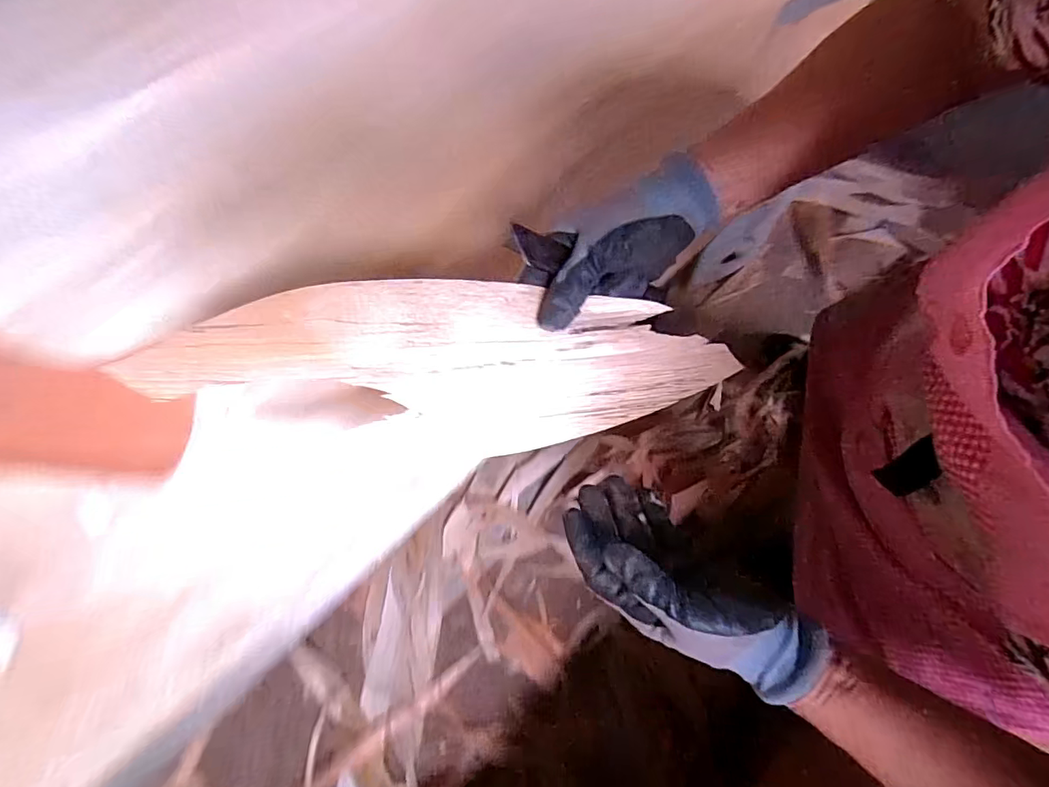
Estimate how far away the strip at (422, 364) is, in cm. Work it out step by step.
Opposite edges: (107, 368), (737, 364)
Actual size ≈ 42.7 cm
Size in the image = √((737 - 107)² + (368 - 364)²) = 630 px
Focal length ≈ 500 px
Depth = focal length · actual size / size in the image = 500 · 42.7 / 630 = 33.9 cm
